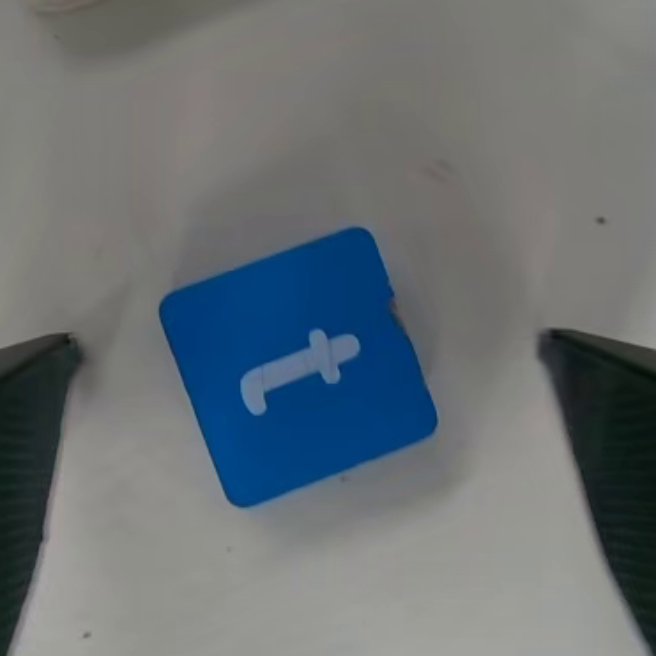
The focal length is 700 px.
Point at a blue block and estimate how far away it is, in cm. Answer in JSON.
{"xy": [296, 356], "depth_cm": 9.2}
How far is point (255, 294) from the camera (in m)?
0.09
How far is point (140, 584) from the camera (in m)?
0.10
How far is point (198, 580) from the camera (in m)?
0.10
